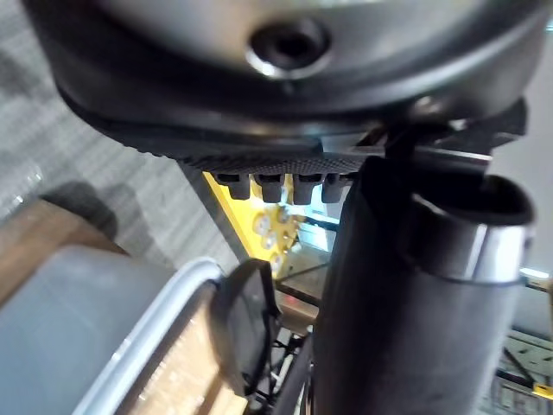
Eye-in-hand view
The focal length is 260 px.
What is the distance between the spot at 220,347 and the spot at 114,392, measured point to point? Answer in centimetres. No need to be exact. Answer in JSON.
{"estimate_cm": 18}
What's the camera depth reading for the spot at 134,236? Answer in centimetres. No need to be exact. Answer in JSON.
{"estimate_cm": 85}
Tell me how far it is between the spot at 174,59 and the spot at 26,290. Answer in centimetres. No need to be exact. Answer in JSON.
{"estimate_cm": 61}
Tell me the distance from the camera to the spot at 26,290. Answer in centimetres. No need to be exact. Answer in JSON.
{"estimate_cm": 45}
The spot at 220,347 or the spot at 501,185, farther from camera? Answer in JSON.
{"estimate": "spot at 220,347"}
Work out whether the spot at 338,364 or the spot at 114,392 is the more distant one. Answer in JSON.
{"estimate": "spot at 114,392"}
How far apart are the spot at 501,185 and the spot at 134,236 in real space, point to point? Answer in centimetres. No need to be exact. Answer in JSON.
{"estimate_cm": 97}
